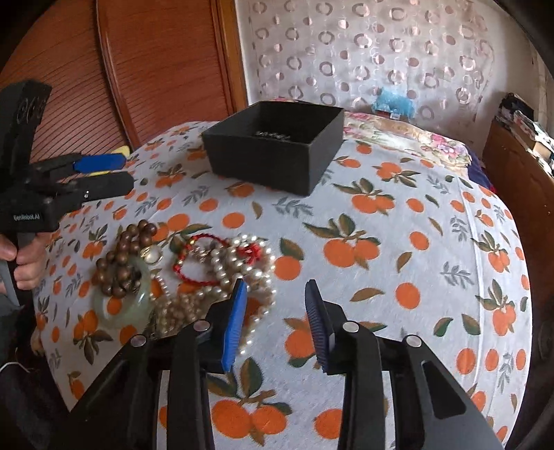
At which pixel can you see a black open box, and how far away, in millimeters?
(277, 145), 174 millimeters

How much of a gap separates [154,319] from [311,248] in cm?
13.5

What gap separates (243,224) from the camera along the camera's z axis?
0.622 ft

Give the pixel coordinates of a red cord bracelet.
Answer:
(197,260)

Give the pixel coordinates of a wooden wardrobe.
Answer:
(155,62)

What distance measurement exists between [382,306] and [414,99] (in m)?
2.027

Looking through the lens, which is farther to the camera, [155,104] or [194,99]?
[194,99]

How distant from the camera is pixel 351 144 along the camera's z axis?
268mm

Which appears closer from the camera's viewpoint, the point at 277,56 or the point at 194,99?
the point at 194,99

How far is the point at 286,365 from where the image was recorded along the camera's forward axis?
111mm

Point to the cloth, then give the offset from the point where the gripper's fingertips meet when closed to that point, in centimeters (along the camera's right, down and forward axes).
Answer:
(398, 224), offset (11.0, -4.5, 4.3)

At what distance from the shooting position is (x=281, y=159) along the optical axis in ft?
0.601

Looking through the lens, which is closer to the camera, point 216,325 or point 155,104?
point 216,325

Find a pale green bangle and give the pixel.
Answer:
[121,304]

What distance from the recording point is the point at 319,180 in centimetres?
21.6

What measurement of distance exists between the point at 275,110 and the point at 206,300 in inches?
10.35

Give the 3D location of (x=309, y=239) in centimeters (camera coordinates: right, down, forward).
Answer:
(2.7, 0.4, 17.2)

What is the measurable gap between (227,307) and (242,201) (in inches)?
5.43

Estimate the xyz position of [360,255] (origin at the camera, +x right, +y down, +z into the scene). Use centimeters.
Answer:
(6.6, 1.7, 15.6)

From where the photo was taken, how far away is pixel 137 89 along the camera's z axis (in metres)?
0.625

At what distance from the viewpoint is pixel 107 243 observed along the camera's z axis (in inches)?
7.62

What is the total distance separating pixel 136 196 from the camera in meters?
0.245
